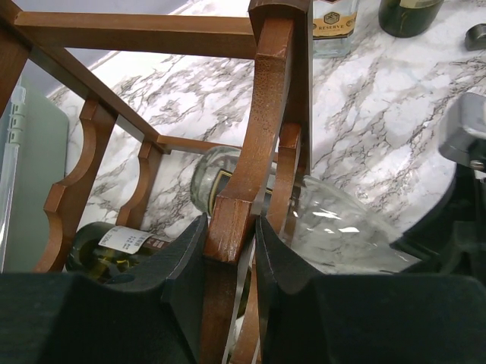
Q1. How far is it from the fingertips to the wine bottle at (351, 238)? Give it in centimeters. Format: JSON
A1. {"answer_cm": 23.3}

